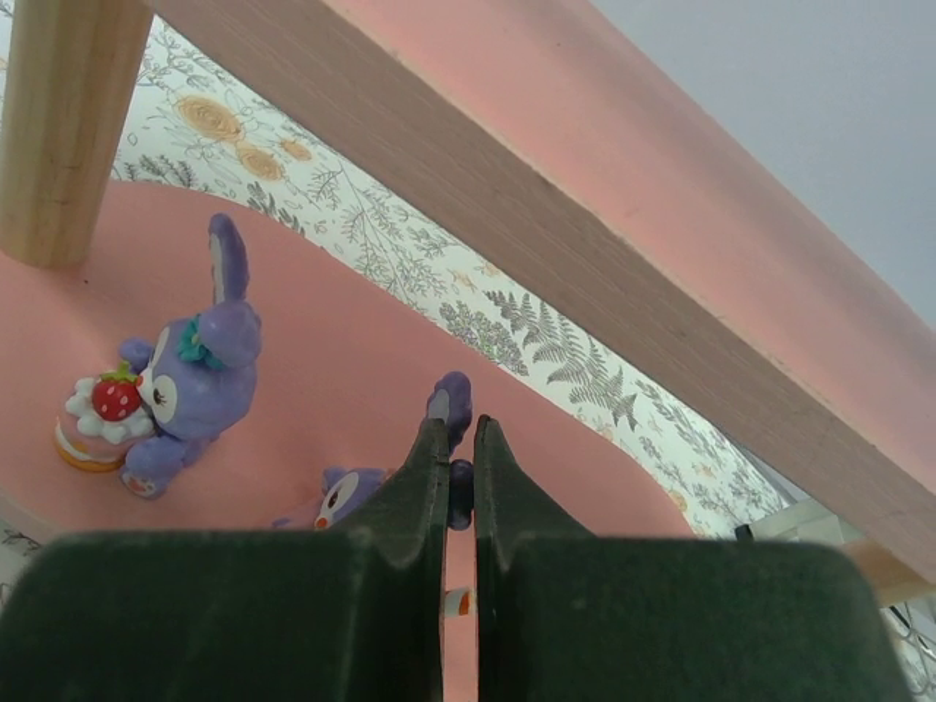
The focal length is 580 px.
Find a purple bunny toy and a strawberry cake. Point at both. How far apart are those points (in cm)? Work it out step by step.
Purple bunny toy: pixel (196, 380), depth ~ 15.5 cm
Strawberry cake: pixel (106, 417), depth ~ 16.3 cm
Offset across the image ~ 3.2 cm
Depth offset = 16.3 - 15.5 = 0.8 cm
Total distance = sqrt(offset across the image**2 + depth offset**2) = sqrt(3.2**2 + 0.8**2) = 3.3 cm
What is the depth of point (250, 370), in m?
0.166
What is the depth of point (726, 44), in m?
0.463
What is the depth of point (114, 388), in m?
0.162
